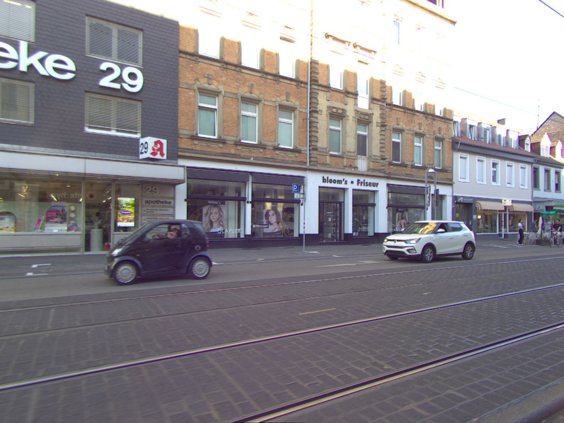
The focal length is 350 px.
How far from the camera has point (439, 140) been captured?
2688 cm

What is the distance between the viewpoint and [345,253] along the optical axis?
50.9 ft

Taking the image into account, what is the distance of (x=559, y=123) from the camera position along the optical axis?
1850 inches

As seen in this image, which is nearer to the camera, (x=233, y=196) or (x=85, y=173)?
(x=85, y=173)

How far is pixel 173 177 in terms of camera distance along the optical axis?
14341 mm

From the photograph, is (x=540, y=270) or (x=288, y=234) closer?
(x=540, y=270)

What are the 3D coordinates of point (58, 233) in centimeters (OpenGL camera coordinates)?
(-889, -83, -1347)

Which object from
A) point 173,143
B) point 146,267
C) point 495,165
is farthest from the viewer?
point 495,165

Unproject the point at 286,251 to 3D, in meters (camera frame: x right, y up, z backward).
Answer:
(0.18, -1.75, -16.01)

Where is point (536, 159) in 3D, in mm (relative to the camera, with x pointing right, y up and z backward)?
(24858, 4883, -34955)

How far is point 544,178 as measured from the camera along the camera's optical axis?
3593 cm

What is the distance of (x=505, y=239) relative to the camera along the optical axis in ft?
89.0

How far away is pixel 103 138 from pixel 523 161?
35.7 meters

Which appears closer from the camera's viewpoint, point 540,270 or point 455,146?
point 540,270

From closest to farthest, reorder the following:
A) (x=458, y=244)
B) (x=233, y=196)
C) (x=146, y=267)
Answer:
(x=146, y=267), (x=458, y=244), (x=233, y=196)

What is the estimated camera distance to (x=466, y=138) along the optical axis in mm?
28557

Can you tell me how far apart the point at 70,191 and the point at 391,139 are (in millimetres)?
20378

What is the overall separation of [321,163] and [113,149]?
11.1 m

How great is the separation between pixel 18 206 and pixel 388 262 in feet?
46.4

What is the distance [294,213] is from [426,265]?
33.7 feet

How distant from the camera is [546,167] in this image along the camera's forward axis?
118ft

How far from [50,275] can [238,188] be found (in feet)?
42.3

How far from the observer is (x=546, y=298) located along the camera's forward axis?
250 inches
